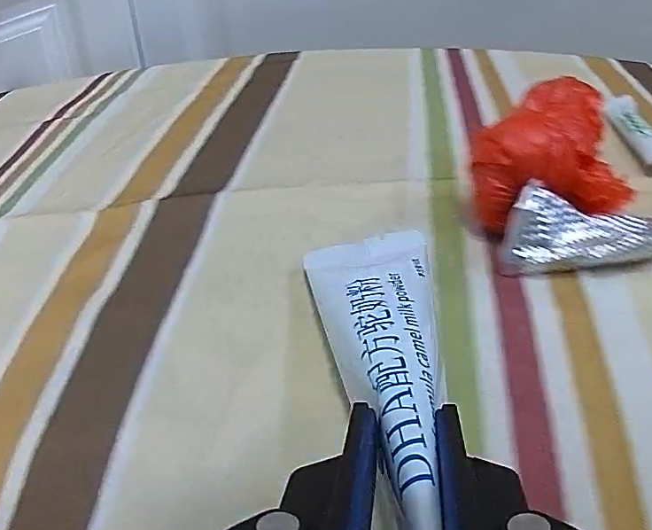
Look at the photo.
How far apart are the sachet at (384, 326) and the point at (18, 505) in real space, point to point, in cm? Tell me briefly.

About 12.5 centimetres.

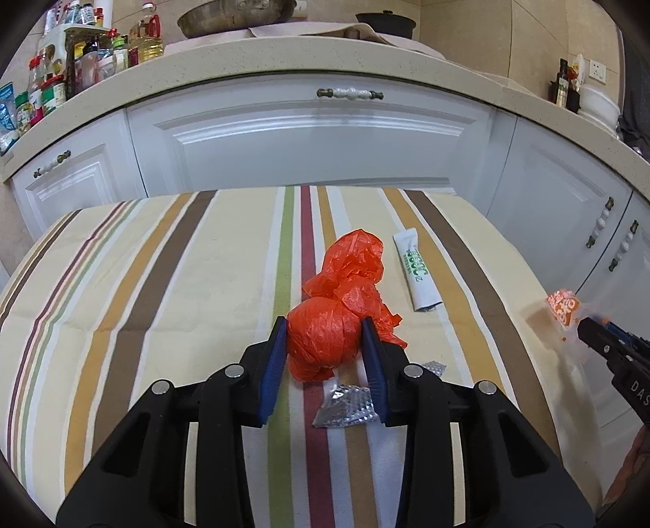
How far apart are the striped table at (162, 284) and the orange bag at (345, 284) in real space, point to point, in cm? Tell me briefly.

About 16.3 centimetres.

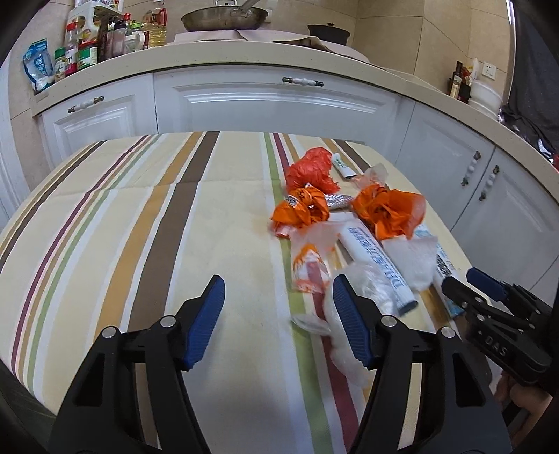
How far apart are the striped table at (122, 223) and the point at (305, 45) in real space, point to point, in cm? Tell me briefly.

About 63.9 centimetres.

